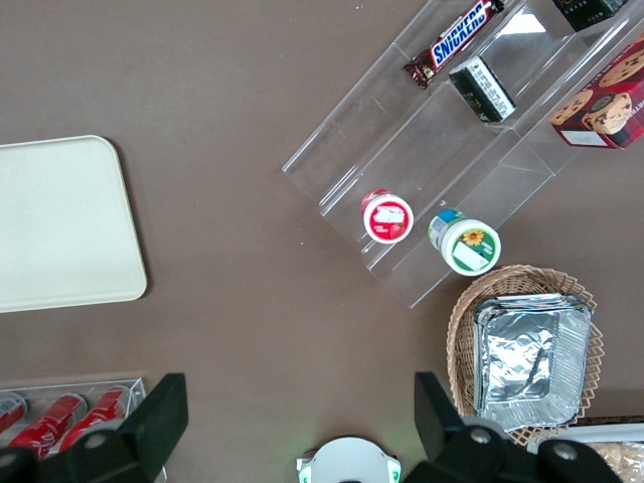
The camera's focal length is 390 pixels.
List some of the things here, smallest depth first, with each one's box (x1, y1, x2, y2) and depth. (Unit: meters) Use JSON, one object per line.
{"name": "red cookie box", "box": [550, 33, 644, 149], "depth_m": 0.344}
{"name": "white lidded cup", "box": [428, 209, 501, 277], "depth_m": 0.377}
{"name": "chocolate bar", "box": [449, 56, 516, 123], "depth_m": 0.420}
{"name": "white lidded cup", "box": [361, 188, 414, 245], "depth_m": 0.434}
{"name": "chocolate bar", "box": [404, 0, 504, 89], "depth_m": 0.507}
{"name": "clear plastic organizer", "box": [283, 0, 644, 307], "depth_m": 0.556}
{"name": "wicker basket", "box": [447, 266, 604, 446], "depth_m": 0.591}
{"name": "red soda can", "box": [9, 393, 88, 458], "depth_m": 0.591}
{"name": "foil-wrapped package", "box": [474, 294, 592, 431], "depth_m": 0.594}
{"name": "white tray", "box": [0, 136, 147, 313], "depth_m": 0.616}
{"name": "red soda can", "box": [60, 385, 130, 451], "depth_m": 0.639}
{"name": "clear plastic organizer", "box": [0, 378, 167, 483], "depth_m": 0.696}

